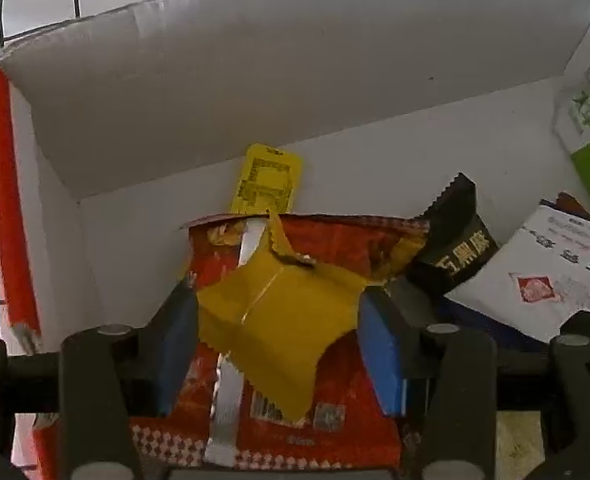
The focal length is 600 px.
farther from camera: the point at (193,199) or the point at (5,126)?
the point at (193,199)

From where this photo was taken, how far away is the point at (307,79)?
24.3cm

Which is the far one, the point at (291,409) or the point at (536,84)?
the point at (536,84)

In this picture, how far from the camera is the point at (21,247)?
15.7cm

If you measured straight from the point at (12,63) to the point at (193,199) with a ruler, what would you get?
11.4cm

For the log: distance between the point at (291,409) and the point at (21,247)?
10.0cm

